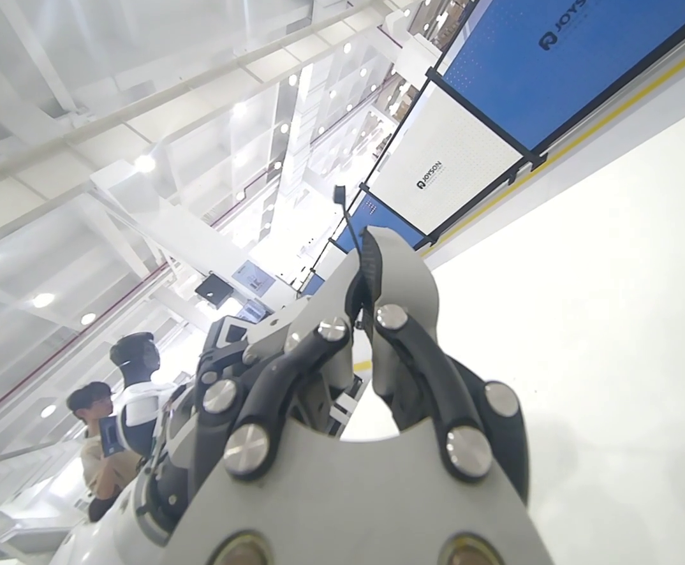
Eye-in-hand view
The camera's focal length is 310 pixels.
Say the depth of point column 402, row 28. Report lengths in cm. Just the number.
859

Say the depth of point column 124, row 326. Report lengths in cm. Just the number.
995

Say the depth of point column 407, row 78. Report lengths in cm. Just the number.
883

Say the depth of point column 89, row 102. Report lengths in cm. Just the number.
646

Say the depth of point column 139, row 352. Report lengths in cm. Just the number.
161

Say the depth of point column 59, row 69. Report lengths in cm. Just the number.
573

Work out how far point column 209, row 199 is from the camera's viewpoint. Report lengths in cm. Just the number.
913

Point column 402, row 28 is how far from point column 209, row 199? Report lengths in cm. Just the number.
855

